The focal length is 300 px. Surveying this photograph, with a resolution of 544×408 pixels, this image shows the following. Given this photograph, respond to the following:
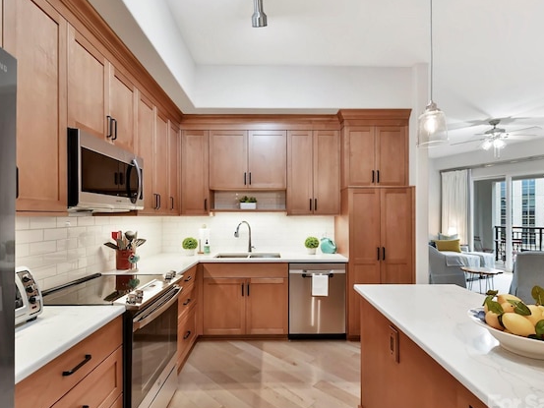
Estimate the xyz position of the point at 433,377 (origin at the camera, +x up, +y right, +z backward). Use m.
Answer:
(-0.64, 0.60, -1.06)

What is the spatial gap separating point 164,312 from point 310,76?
274 centimetres

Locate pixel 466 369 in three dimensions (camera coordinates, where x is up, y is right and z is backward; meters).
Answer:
(-0.47, 0.55, -0.82)

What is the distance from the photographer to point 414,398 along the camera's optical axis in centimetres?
119

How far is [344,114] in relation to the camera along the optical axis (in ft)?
10.8

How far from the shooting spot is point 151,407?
1.73 m

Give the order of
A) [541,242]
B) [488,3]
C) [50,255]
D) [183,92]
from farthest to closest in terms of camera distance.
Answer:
1. [541,242]
2. [183,92]
3. [488,3]
4. [50,255]

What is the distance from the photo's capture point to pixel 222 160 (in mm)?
3479

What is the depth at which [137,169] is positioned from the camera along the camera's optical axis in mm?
2123

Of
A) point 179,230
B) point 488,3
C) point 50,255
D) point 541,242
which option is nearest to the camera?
point 50,255

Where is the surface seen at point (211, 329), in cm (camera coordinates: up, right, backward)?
(-135, -64, -310)

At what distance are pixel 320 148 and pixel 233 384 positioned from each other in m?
2.55

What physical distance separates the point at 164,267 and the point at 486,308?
2387 mm

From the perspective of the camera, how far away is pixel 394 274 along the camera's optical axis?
10.4 feet

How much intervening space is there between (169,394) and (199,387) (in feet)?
0.92

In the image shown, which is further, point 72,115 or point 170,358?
point 170,358

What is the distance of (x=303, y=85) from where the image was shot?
3.27 metres

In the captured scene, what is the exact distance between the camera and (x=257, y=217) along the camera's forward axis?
375 centimetres

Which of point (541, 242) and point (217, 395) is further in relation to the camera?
point (541, 242)

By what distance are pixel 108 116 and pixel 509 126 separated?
6024 mm

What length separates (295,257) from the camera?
3.32 metres

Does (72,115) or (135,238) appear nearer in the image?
(72,115)

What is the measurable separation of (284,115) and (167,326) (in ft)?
8.18
